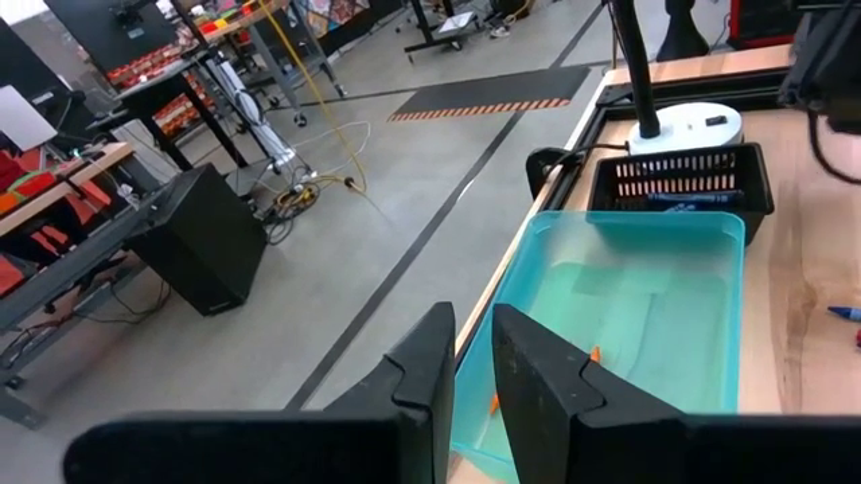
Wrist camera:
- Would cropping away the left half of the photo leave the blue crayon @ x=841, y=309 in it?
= yes
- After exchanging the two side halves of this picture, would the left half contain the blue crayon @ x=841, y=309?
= yes
